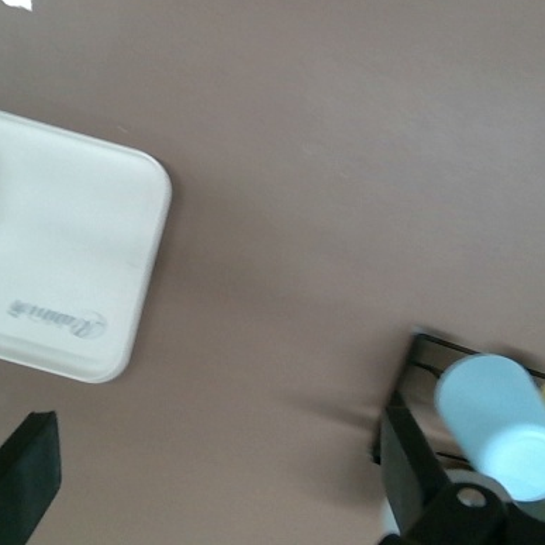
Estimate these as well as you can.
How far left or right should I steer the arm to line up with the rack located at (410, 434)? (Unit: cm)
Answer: 4.7 cm right.
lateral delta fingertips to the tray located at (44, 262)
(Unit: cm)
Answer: 18.6 cm left.
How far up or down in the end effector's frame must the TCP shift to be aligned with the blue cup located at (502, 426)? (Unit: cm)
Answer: 9.7 cm down.
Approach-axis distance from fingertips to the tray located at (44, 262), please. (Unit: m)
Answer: 0.334 m.
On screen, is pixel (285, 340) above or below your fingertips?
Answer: Above.
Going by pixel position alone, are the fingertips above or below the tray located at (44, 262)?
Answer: Below.
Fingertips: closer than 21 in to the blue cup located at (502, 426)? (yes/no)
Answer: Yes.
